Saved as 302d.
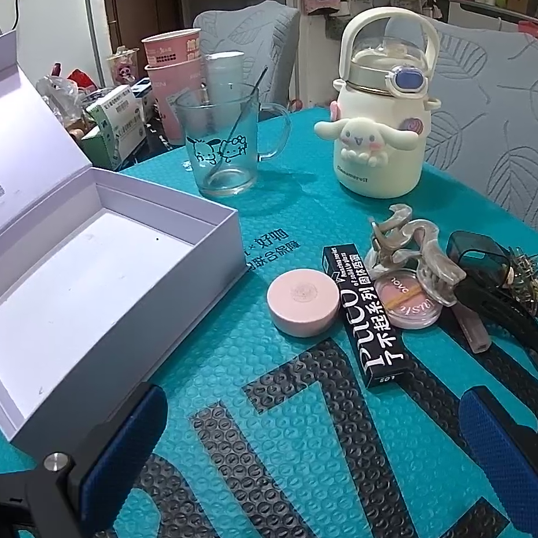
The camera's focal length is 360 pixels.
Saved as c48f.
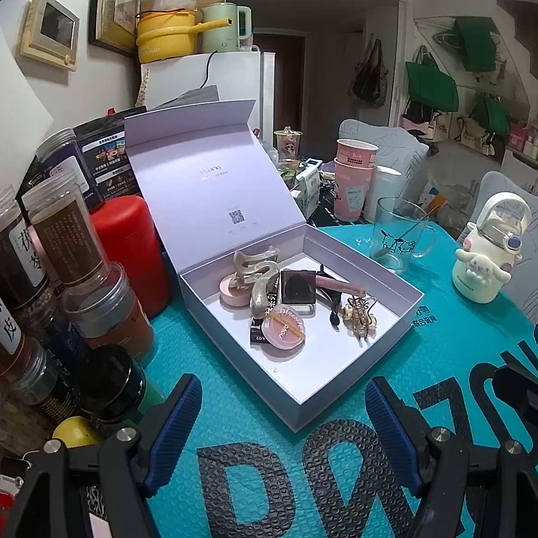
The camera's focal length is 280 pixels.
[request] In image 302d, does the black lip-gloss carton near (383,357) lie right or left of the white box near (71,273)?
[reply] right
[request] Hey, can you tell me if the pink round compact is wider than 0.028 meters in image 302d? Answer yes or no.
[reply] yes
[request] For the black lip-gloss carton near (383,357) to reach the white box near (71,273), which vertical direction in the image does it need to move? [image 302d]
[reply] up
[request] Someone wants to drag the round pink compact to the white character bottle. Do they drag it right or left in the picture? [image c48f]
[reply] right
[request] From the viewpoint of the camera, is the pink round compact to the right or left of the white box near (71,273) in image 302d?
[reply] right
